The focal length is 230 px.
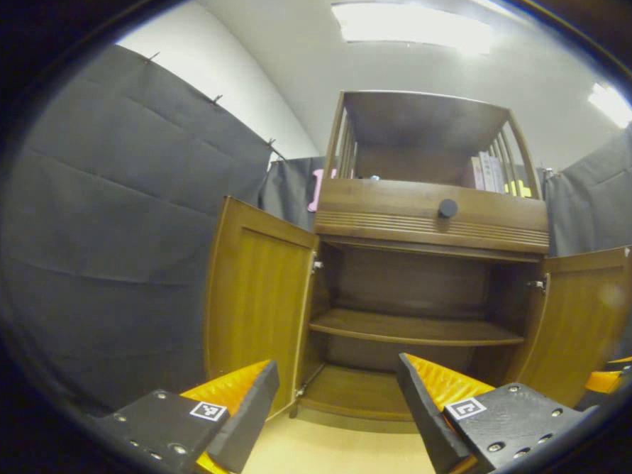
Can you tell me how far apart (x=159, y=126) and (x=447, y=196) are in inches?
50.25

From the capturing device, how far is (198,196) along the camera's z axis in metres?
1.146

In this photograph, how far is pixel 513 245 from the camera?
22.7 centimetres

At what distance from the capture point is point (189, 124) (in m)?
0.988

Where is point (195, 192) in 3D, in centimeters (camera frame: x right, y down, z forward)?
(-67.2, -28.2, 111.6)

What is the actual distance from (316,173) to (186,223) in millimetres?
871

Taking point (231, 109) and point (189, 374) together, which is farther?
point (231, 109)

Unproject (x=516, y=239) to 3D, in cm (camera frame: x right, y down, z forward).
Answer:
(28.0, 0.1, 22.7)

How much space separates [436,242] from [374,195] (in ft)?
0.361

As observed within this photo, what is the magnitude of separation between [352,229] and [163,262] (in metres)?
1.043

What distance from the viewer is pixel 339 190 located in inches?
12.49

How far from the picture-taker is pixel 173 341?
35.23 inches

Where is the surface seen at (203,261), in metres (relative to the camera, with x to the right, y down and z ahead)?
(-0.638, 0.152, 1.172)

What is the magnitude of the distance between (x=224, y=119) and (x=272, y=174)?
1.861 ft

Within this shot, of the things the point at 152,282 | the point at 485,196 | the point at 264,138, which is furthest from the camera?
the point at 264,138

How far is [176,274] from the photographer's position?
1.005 metres

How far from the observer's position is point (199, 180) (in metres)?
1.138

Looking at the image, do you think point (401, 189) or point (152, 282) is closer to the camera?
point (401, 189)

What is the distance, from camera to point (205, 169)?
3.819 feet

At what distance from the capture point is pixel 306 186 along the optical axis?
4.753ft

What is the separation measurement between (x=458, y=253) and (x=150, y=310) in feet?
3.961

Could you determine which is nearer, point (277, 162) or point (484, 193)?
point (484, 193)

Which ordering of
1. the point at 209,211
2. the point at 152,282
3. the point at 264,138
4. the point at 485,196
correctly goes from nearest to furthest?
the point at 485,196
the point at 152,282
the point at 209,211
the point at 264,138
